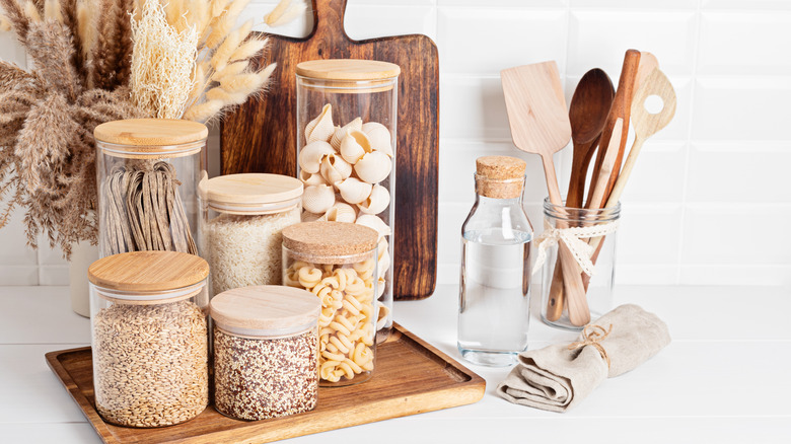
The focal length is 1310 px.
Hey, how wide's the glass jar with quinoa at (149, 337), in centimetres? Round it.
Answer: 10 centimetres
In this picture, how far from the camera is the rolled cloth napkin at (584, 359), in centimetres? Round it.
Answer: 124 centimetres
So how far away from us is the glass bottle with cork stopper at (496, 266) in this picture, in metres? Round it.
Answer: 1.28 metres
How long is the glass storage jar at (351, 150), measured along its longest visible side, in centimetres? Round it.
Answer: 28 centimetres
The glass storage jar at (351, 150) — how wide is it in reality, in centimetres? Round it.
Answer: 10 centimetres
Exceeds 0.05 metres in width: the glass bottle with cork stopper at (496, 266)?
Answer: yes
